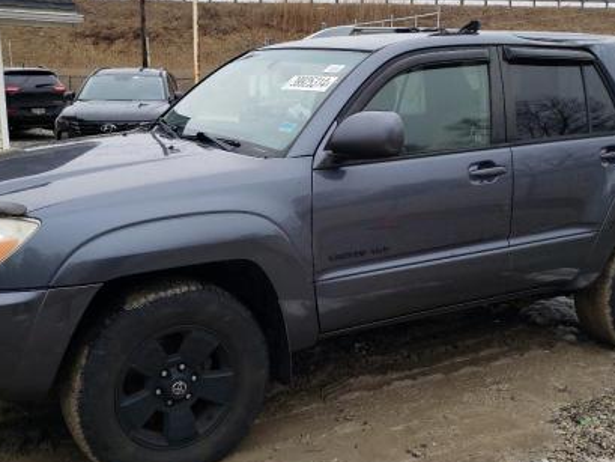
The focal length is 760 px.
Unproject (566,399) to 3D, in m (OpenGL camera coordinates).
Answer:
(1.34, -0.88, -3.92)

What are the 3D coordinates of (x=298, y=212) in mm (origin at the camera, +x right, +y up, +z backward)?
(-38, 76, -3207)

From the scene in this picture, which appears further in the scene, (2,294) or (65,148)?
(65,148)

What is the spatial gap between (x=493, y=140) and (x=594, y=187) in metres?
0.72

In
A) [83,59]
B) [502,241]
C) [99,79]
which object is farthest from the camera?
[83,59]

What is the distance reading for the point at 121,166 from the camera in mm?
3177

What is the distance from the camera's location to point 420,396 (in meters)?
3.94

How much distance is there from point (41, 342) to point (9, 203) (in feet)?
1.69

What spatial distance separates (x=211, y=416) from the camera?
3.17 m

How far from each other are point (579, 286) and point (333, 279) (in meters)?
1.71

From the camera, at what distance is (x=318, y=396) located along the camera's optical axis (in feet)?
12.9

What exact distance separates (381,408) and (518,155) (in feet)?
4.77

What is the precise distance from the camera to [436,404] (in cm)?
385

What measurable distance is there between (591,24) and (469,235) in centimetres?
5646

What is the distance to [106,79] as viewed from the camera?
1254cm

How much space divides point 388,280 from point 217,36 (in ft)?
161

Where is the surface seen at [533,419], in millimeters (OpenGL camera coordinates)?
(1106, -922, -3698)

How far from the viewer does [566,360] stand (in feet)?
14.6

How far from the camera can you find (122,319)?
9.39 feet

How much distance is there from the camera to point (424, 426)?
142 inches

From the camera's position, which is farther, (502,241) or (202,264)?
(502,241)

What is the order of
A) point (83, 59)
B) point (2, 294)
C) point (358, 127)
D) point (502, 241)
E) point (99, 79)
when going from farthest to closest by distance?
point (83, 59), point (99, 79), point (502, 241), point (358, 127), point (2, 294)

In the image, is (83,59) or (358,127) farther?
(83,59)
